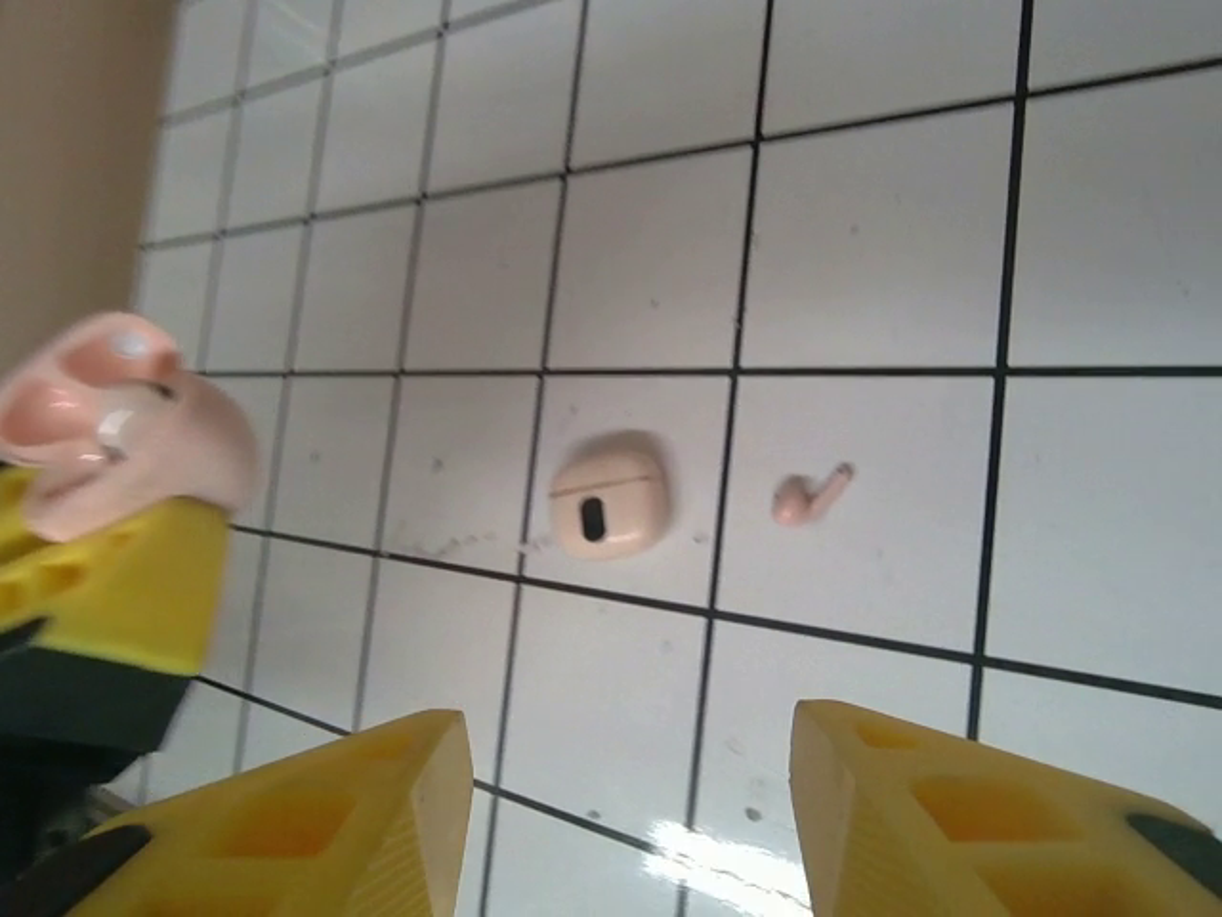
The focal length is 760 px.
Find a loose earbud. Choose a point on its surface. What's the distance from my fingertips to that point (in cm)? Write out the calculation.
Where the fingertips would meet: at (627, 744), depth ≈ 9.3 cm
Loose earbud: at (812, 495), depth ≈ 29.2 cm
Ahead = object depth − fingertip depth = 29.2 − 9.3 = 19.9 cm
Right of the fingertips ≈ 7.6 cm
Down from the fingertips ≈ -2.3 cm
Total distance = √(ahead² + right² + down²) = √(19.9² + 7.6² + (-2.3)²) = 21.4 cm
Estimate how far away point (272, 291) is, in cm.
48.9
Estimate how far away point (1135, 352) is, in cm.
24.2
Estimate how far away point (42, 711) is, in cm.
15.8
